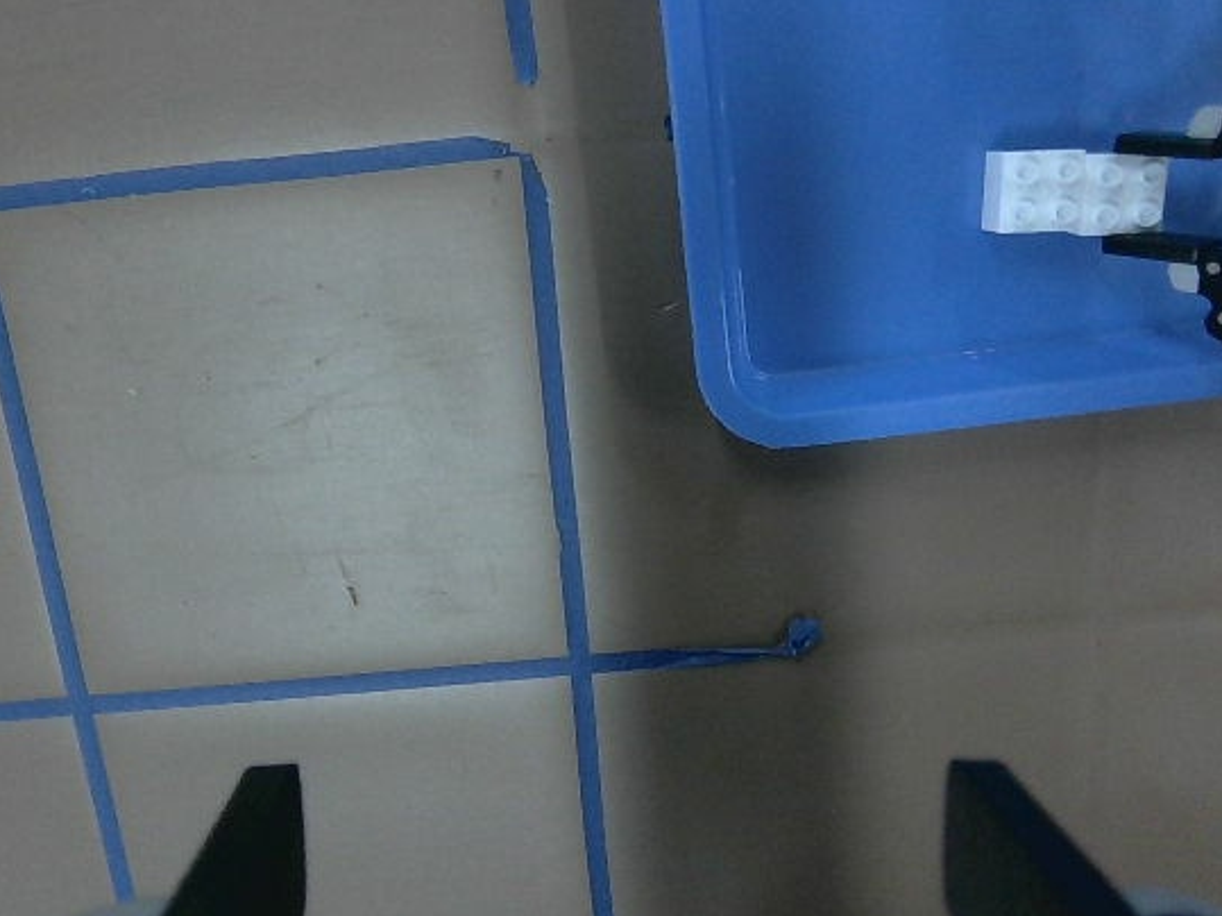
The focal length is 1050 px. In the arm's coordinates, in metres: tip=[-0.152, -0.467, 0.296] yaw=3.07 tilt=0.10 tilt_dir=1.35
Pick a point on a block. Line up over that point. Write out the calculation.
Block: at (1078, 193)
Where the gripper would land: (590, 383)
Error right in the image ~ 0.194 m
Error up in the image ~ 0.078 m
Image right, in the arm's axes = (cos(yaw), sin(yaw)) = (cos(3.07), sin(3.07)) = (-0.997, 0.072)
Image up, in the arm's axes = (-sin(yaw), cos(yaw)) = (-0.072, -0.997)
Move = error right * image right + error up * image up = 0.194 * (-0.997, 0.072) + 0.078 * (-0.072, -0.997) = (-0.199, -0.064) m
Target = tip + move = (-0.152, -0.467) + (-0.199, -0.064) = (-0.351, -0.531) m
Length of the move = sqrt((-0.199)**2 + (-0.064)**2) = 0.209 m
Already lined up (within 0.02 m)? 0.209 >= 0.02, so no
